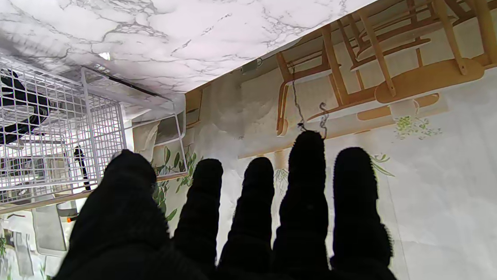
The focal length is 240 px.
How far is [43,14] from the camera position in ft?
0.756

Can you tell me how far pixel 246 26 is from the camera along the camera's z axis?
334mm

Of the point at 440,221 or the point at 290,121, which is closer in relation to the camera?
the point at 440,221

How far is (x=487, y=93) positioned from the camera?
452mm

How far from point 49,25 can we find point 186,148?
0.672m

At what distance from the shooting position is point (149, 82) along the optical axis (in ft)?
1.458

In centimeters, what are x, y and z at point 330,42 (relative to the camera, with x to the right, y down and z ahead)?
(21.8, -26.1, 66.1)

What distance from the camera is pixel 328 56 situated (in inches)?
25.47

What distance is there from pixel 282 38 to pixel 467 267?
49.3 cm

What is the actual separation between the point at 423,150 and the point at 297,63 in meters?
0.373

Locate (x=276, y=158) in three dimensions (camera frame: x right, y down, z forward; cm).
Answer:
(7.5, 5.0, 66.1)

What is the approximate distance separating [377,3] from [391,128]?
33.8 cm

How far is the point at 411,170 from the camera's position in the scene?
487 millimetres

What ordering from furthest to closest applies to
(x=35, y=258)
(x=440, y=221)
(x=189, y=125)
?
(x=35, y=258), (x=189, y=125), (x=440, y=221)

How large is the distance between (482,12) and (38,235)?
232.7 cm

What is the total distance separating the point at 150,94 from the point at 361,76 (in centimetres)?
47.7

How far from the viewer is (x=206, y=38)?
345 millimetres

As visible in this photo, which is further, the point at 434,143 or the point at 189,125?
the point at 189,125

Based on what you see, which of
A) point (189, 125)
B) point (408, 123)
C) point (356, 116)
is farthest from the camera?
point (189, 125)

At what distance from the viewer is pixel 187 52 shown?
0.371m

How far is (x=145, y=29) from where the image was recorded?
290 mm

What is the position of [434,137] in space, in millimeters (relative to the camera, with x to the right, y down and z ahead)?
(354, -3, 478)

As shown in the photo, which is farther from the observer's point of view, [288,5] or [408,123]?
[408,123]
